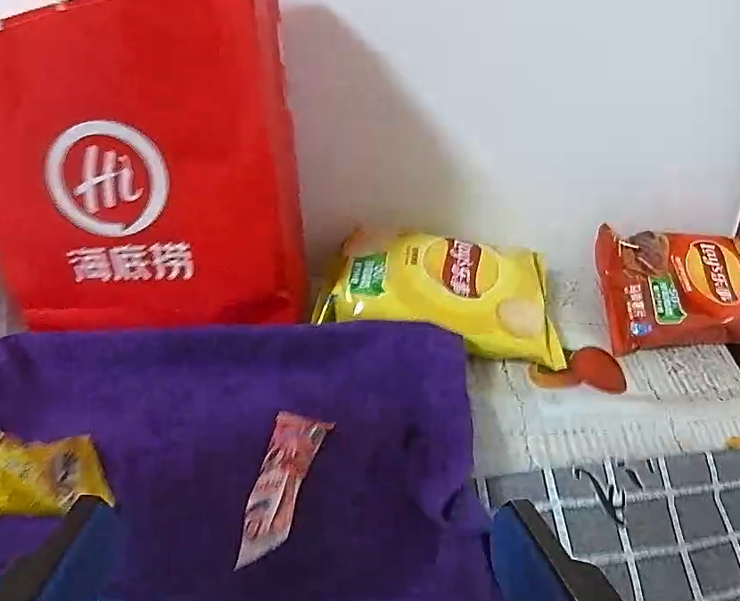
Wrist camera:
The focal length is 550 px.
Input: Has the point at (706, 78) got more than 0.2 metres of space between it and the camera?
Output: yes
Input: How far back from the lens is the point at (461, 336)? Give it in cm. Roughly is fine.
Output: approx. 37 centimetres
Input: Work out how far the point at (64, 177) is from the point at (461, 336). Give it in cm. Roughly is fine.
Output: approx. 29 centimetres
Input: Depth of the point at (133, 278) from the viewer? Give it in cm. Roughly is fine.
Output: approx. 36 centimetres
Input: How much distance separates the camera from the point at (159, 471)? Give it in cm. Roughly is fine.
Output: approx. 32 centimetres
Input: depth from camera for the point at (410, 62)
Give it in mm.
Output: approx. 403 millimetres
